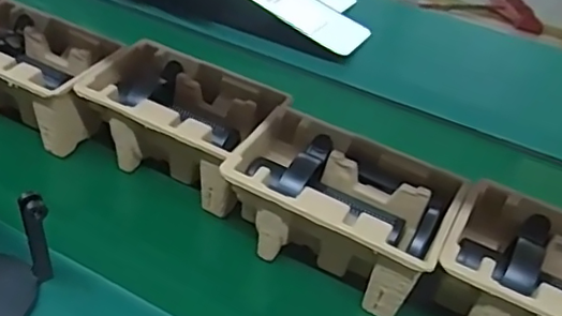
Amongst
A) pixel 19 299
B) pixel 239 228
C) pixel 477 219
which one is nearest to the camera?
pixel 19 299

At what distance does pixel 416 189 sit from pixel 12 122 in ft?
1.787

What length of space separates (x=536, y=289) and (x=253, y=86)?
388 millimetres

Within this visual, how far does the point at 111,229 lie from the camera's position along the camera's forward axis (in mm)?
793

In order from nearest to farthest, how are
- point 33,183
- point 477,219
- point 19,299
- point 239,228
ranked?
1. point 19,299
2. point 477,219
3. point 239,228
4. point 33,183

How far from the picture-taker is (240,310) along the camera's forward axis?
2.362 feet

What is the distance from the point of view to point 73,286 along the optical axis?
0.588m

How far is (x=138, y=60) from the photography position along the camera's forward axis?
2.499ft

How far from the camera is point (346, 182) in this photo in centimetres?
66.2

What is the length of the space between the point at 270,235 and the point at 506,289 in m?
0.228

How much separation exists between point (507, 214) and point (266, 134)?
10.28 inches

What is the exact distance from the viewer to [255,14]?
107.2cm

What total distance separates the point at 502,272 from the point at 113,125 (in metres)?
0.446

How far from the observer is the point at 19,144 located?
0.803m

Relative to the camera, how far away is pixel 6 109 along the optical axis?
0.789 metres

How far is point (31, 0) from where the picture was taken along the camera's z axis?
1.362 metres

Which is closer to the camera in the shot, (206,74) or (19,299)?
(19,299)

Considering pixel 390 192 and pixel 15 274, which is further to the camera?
pixel 390 192

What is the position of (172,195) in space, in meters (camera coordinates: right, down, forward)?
(-0.136, 0.047, 0.738)

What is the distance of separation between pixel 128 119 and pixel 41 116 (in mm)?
119

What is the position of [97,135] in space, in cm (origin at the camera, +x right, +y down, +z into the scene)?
(-24.3, -3.0, 77.5)

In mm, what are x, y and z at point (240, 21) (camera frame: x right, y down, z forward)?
(-74, -244, 1089)

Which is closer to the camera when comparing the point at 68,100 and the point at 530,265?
the point at 530,265
